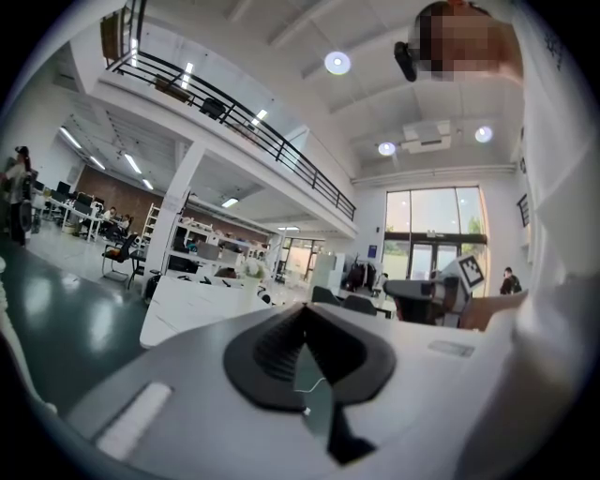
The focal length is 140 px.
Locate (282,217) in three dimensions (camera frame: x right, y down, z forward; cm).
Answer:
(-76.2, -71.5, 546.1)

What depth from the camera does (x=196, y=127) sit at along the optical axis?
1549 mm

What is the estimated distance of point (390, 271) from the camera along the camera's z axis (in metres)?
4.407

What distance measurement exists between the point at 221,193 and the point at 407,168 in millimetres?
6389

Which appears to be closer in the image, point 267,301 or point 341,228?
point 267,301

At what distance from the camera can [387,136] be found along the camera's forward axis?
3977 millimetres

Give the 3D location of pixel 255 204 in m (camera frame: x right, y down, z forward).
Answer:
(-1.599, -1.046, 4.663)

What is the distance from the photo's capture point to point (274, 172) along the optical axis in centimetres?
264.4

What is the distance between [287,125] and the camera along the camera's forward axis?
4.582m

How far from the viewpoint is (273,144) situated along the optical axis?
10.143 ft

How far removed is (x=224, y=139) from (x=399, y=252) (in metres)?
5.738

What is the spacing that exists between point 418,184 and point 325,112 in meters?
4.275

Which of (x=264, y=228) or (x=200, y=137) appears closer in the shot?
(x=200, y=137)

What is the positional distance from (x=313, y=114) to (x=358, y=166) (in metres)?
3.064

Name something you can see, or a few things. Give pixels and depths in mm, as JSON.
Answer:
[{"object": "table", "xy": [188, 310], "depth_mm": 491}, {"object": "flowers", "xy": [251, 271], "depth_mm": 588}]

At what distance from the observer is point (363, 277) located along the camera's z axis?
4380 mm

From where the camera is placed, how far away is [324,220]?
404.6 cm

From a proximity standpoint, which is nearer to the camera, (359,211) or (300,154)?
(300,154)
